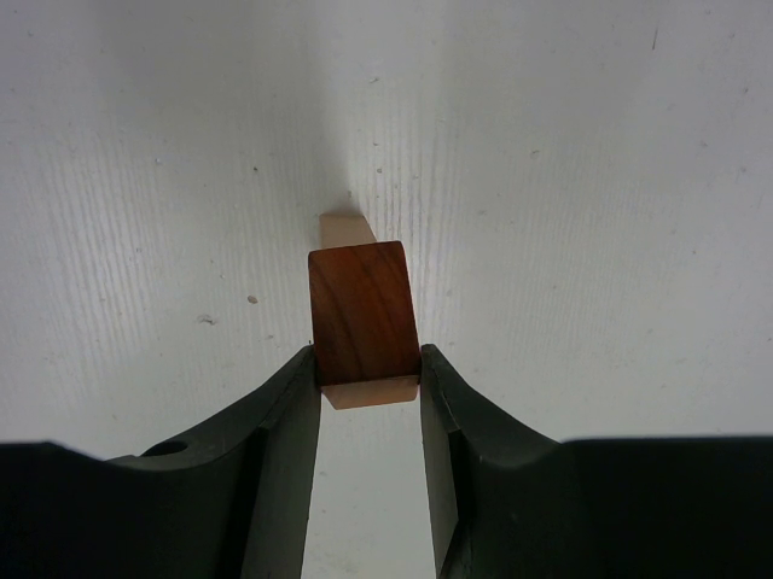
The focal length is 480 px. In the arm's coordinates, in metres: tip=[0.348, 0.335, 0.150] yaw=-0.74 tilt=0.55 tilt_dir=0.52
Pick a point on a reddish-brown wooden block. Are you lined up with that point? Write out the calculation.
Reddish-brown wooden block: at (366, 338)
Going straight down, the gripper lands at: (372, 354)
Offset right in the image ~ -0.002 m
Offset up in the image ~ 0.008 m
Image right, in the arm's axes = (cos(yaw), sin(yaw)) = (cos(-0.74), sin(-0.74)) = (0.738, -0.674)
Image up, in the arm's axes = (-sin(yaw), cos(yaw)) = (0.674, 0.738)
Move = offset right * image right + offset up * image up = -0.002 * (0.738, -0.674) + 0.008 * (0.674, 0.738) = (0.004, 0.007) m
Target = tip + move = (0.348, 0.335) + (0.004, 0.007) = (0.352, 0.342) m
Distance to move = sqrt(0.004**2 + 0.007**2) = 0.008 m
Lined up (within 0.02 m)? 0.008 < 0.02, so yes
